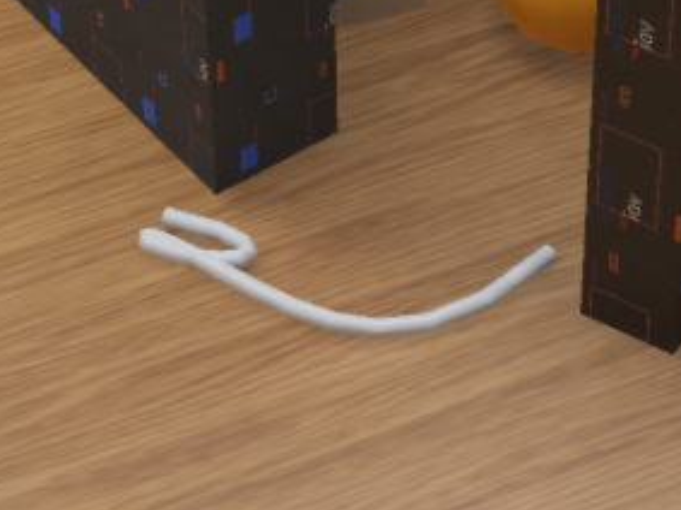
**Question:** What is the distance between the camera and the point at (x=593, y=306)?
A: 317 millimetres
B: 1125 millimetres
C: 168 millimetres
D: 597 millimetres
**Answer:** B

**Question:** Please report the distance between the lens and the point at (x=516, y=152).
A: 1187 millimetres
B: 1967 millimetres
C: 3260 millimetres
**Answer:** A

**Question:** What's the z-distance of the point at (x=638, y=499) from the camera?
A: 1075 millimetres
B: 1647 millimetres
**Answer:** A

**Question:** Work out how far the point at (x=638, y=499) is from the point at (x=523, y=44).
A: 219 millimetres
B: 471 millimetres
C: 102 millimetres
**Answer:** A

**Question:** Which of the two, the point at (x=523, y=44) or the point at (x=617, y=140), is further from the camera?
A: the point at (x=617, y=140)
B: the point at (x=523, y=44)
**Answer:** B

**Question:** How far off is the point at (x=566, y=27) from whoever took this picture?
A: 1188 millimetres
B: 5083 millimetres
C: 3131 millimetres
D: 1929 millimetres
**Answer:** A

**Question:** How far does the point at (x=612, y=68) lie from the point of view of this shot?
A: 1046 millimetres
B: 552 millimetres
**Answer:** A

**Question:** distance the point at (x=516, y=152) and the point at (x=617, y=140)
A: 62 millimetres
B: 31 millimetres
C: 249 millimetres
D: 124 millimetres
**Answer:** D

